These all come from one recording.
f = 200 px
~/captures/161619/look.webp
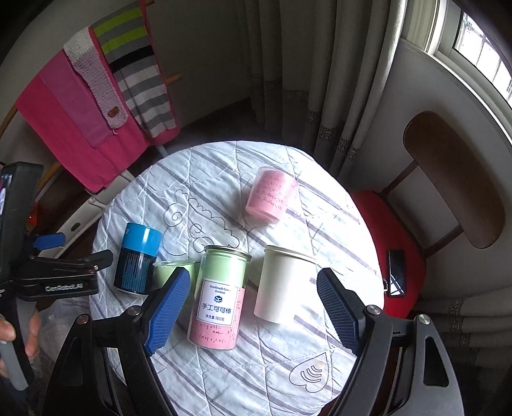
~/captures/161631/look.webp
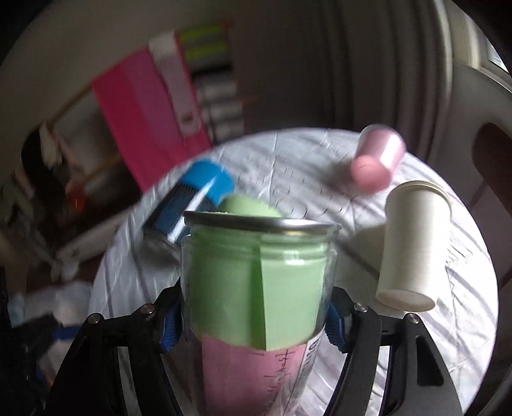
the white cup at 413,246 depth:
0.107 meters
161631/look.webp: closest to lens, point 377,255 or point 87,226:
Point 377,255
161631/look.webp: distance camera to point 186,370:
0.122 meters
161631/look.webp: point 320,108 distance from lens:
1.060 meters
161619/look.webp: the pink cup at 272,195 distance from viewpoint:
0.267 meters
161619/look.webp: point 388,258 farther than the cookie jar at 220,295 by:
0.296 meters
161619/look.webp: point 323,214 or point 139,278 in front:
Point 139,278
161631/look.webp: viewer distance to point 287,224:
0.060 meters
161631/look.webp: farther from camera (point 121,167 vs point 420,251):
Point 121,167
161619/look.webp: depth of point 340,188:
0.324 meters
